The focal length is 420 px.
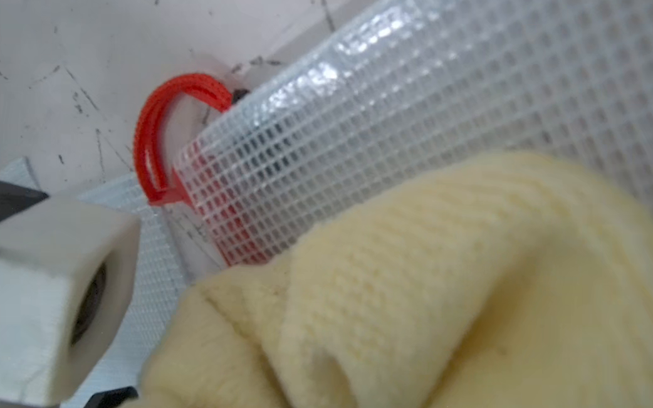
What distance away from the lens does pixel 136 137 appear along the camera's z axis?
4.97 inches

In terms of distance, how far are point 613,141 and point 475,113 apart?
0.023 meters

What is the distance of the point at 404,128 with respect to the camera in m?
0.084

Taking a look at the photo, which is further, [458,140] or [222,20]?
[222,20]

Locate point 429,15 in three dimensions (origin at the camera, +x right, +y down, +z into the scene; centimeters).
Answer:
(1.9, -3.3, 7.5)

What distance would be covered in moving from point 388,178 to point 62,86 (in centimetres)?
12.4

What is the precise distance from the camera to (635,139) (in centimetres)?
6.3

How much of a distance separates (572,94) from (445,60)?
0.022 meters

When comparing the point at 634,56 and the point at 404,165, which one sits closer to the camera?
the point at 634,56

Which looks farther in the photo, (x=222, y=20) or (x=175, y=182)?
(x=175, y=182)

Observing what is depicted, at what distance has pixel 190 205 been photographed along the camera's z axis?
0.129 meters

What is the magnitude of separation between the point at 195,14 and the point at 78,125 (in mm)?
71

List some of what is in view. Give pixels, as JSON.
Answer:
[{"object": "pale yellow cloth", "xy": [509, 324]}]

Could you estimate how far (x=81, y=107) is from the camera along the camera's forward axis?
0.146 metres

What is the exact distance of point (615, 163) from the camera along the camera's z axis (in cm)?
6.6

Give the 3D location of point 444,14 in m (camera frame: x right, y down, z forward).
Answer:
(0.022, -0.032, 0.074)

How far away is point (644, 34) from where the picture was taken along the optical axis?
0.192 feet

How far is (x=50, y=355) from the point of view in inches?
3.15
